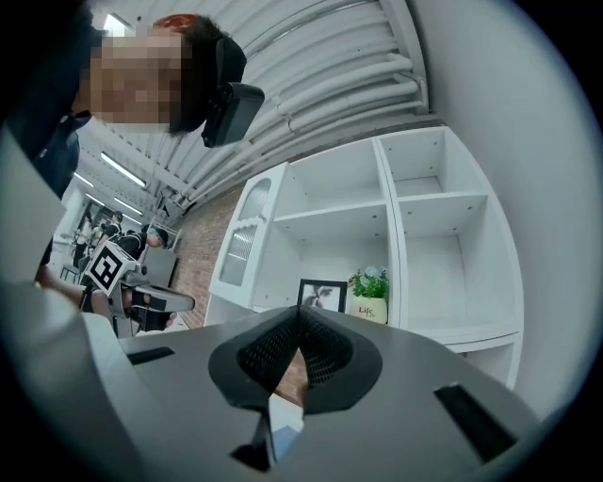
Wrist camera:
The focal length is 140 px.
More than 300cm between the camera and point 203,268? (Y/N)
N.

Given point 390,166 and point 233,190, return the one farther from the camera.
Point 233,190.

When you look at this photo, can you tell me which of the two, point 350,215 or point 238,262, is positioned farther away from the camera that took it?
Point 238,262.

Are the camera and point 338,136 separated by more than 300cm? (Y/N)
N.

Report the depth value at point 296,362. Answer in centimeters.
About 54.5cm.

